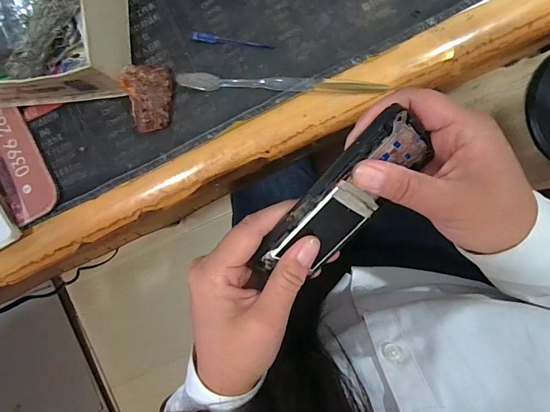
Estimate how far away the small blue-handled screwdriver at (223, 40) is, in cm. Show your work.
Edge pixels: (191, 36), (275, 47)
Actual span across the line of sight ≈ 6.8 cm
Span in pixels = √((275 - 191)² + (47 - 36)²) = 85 px
Focal length ≈ 360 px
Depth = focal length · actual span / span in pixels = 360 · 6.8 / 85 = 28.8 cm
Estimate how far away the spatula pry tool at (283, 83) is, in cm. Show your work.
Edge pixels: (175, 81), (386, 85)
Actual span across the line of sight ≈ 17.0 cm
Span in pixels = √((386 - 175)² + (85 - 81)²) = 211 px
Depth = focal length · actual span / span in pixels = 360 · 17.0 / 211 = 29.0 cm
